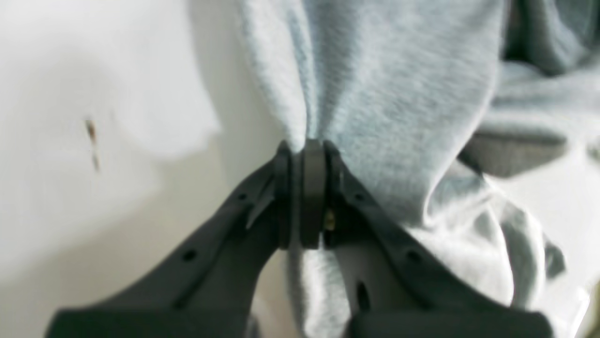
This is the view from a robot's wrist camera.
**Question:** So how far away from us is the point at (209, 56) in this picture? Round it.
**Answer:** 12 centimeters.

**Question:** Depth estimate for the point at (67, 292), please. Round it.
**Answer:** 11 centimeters.

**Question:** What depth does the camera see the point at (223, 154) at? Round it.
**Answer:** 12 centimeters.

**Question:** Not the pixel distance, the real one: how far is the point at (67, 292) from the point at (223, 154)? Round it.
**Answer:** 9 centimeters.

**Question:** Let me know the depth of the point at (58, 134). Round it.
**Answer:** 11 centimeters.

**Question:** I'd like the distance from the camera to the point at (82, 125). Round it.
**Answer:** 11 centimeters.

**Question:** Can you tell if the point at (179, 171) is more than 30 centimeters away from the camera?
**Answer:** No.

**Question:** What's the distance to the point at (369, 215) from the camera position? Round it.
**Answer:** 7 centimeters.

